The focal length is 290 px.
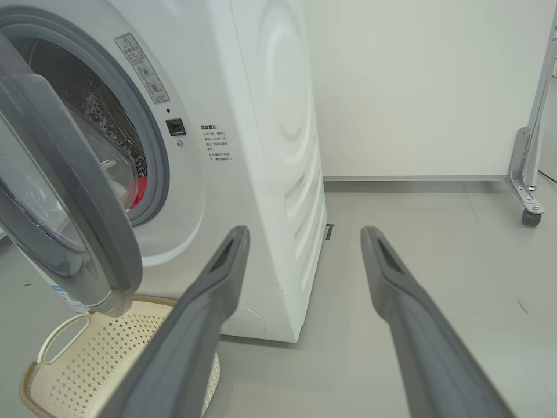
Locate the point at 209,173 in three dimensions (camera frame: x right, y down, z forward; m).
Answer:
(-0.093, -0.047, 0.394)

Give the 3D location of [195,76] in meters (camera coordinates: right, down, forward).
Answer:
(-0.094, -0.151, 0.339)

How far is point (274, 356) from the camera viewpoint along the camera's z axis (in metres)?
0.57

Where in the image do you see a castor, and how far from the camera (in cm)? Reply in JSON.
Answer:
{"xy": [528, 215], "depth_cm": 73.6}

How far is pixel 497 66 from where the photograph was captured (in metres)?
0.72

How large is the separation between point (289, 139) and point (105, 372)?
611 mm

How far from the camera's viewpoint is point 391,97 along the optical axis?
2.721ft

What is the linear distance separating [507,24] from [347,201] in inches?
25.58

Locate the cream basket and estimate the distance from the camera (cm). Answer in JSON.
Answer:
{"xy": [91, 360], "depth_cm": 56.3}

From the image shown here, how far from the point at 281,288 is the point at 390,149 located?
637 millimetres

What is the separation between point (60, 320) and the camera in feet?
2.59

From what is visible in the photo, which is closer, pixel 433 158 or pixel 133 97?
pixel 133 97

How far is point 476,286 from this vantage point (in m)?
0.62

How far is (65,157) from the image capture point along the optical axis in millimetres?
237

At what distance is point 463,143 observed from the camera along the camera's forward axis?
32.66 inches

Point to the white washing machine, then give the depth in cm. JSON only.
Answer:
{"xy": [270, 146], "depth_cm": 44.4}

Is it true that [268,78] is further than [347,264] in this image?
No

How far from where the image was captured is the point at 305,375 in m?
0.52

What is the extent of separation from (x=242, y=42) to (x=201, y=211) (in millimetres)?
233

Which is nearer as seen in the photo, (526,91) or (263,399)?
(263,399)
